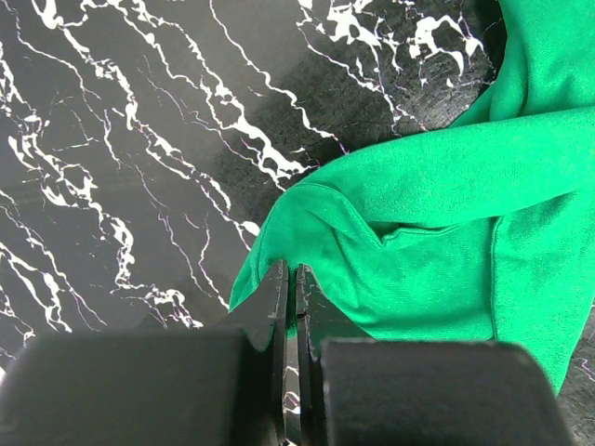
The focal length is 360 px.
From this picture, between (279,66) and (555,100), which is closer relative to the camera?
(555,100)

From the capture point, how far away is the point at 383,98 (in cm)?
24.4

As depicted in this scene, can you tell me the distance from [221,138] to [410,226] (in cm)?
15.3

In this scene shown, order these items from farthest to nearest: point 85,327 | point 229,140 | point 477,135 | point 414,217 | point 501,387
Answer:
point 85,327 → point 229,140 → point 414,217 → point 477,135 → point 501,387

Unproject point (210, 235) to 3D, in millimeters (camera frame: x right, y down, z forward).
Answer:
(-73, 7, 299)

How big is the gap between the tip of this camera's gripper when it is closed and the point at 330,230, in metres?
0.10

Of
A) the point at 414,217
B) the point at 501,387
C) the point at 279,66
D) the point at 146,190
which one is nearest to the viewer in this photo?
the point at 501,387

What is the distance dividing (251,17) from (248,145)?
0.09 m

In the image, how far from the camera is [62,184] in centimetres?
32.3

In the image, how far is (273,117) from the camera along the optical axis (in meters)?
0.26

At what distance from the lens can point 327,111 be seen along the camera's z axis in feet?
0.83

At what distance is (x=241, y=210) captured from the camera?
11.32 inches

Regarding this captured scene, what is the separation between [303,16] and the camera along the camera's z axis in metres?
0.24

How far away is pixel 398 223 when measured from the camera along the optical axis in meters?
0.24

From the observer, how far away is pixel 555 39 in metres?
0.20

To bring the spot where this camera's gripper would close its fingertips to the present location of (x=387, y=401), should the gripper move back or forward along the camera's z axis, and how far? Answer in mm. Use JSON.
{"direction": "back", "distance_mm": 112}

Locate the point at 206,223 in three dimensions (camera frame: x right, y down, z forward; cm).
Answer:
(-7.5, -0.2, 29.8)

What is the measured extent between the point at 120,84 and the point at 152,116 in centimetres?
3.7

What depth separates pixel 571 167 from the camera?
0.20m

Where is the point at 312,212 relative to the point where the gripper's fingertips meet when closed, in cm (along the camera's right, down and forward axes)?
(1.1, -2.8, 7.7)

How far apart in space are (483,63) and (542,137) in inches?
2.54

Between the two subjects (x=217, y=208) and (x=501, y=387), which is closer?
(x=501, y=387)

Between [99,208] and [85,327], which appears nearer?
[99,208]

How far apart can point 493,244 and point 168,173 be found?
0.25 m

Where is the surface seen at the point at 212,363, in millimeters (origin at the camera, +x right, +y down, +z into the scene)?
(-10, 16, 41)

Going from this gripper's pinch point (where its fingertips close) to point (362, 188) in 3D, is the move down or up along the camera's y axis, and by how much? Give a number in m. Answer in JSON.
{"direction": "up", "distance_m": 0.043}

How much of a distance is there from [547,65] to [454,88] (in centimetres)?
5.0
